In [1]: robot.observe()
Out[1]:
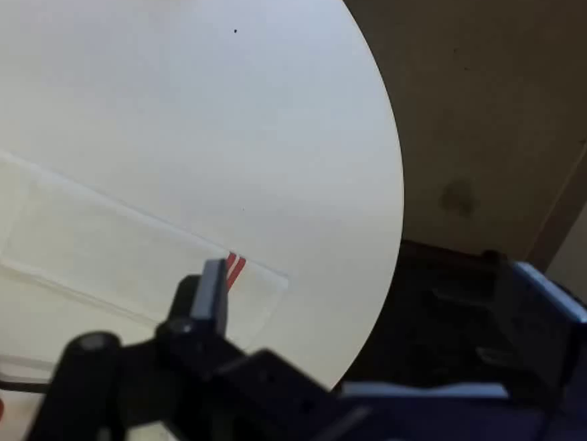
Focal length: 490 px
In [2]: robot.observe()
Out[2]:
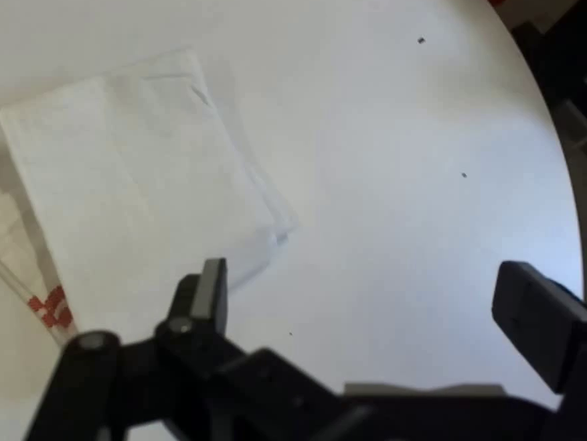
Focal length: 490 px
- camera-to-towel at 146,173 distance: 365 mm
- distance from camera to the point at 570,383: 94 mm
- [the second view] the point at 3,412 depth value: 285 mm
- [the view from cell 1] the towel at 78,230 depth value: 563 mm
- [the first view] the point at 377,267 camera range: 662 mm
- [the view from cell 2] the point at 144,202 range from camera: 356 mm
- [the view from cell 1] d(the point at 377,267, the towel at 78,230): 380 mm
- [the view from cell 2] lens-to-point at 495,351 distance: 372 mm
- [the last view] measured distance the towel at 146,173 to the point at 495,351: 292 mm
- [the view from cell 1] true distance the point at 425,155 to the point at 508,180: 302 mm
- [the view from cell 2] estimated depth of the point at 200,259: 349 mm
